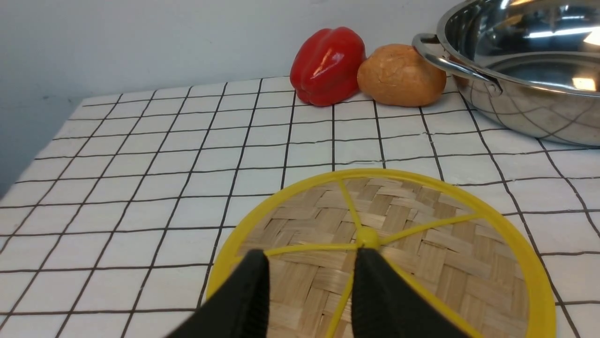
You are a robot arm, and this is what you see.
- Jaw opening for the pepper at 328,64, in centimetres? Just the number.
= 7.0
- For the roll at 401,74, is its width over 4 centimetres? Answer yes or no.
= yes
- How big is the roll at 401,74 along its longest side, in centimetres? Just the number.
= 9.0
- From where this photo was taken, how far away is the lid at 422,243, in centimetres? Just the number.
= 26.9
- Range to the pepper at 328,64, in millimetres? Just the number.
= 442
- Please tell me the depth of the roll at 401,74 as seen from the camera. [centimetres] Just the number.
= 41.5
